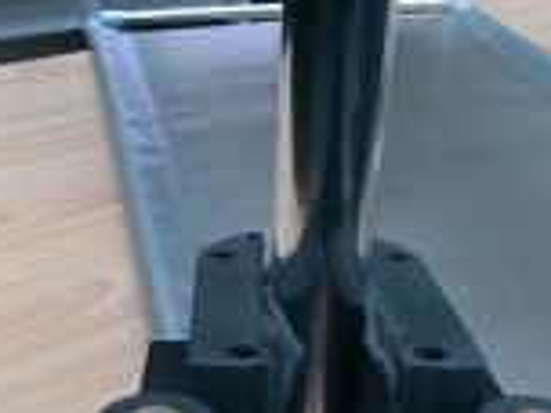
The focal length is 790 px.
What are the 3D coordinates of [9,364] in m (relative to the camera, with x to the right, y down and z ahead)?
(-0.085, 0.050, 0.243)

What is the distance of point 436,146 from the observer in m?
0.393

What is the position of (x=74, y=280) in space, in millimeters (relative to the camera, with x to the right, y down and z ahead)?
(-74, 27, 283)

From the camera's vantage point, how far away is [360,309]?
87mm

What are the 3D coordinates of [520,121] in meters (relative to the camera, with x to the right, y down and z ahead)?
(0.128, -0.044, 0.427)

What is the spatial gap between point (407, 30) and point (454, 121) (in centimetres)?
15.1

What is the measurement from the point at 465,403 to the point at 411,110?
1.202 ft

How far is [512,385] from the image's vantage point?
0.811ft

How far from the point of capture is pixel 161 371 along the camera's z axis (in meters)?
0.086

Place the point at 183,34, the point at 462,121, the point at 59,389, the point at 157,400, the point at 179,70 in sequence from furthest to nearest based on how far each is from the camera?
the point at 183,34 → the point at 179,70 → the point at 462,121 → the point at 59,389 → the point at 157,400

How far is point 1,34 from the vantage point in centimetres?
169.6

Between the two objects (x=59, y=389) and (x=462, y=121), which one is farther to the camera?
(x=462, y=121)

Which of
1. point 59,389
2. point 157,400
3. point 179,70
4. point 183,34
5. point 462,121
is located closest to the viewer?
point 157,400

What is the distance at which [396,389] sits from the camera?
7.8cm

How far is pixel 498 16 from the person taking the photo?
587 millimetres

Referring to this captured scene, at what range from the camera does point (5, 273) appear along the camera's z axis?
0.284m

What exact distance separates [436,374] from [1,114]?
14.63 inches

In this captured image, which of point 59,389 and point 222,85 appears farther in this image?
point 222,85

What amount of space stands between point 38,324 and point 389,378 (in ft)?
0.670

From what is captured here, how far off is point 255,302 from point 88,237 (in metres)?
0.232

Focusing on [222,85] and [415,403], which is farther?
[222,85]

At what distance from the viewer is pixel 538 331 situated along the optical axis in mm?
271

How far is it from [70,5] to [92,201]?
153.9cm
